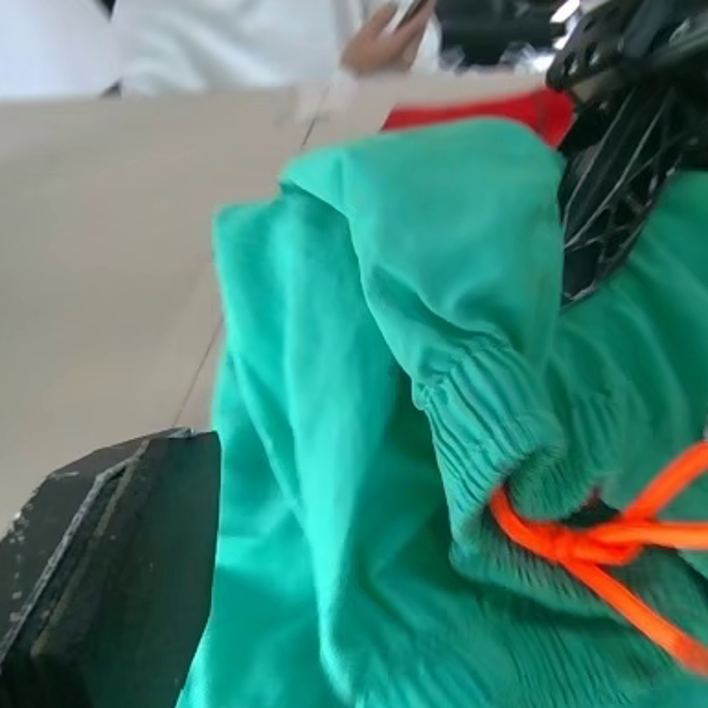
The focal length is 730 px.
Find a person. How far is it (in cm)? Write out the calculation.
Position in the image: (280, 26)
Edge pixels: (116, 32), (438, 32)
Apparent span = 438 - 116 = 322 px
Physical span ~ 40.2 cm
Distance = focal length * physical span / apparent span = 730 * 40.2 / 322 = 91.1 cm
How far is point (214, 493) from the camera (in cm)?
9.8
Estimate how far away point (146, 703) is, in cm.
7.0
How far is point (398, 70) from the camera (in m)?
0.93
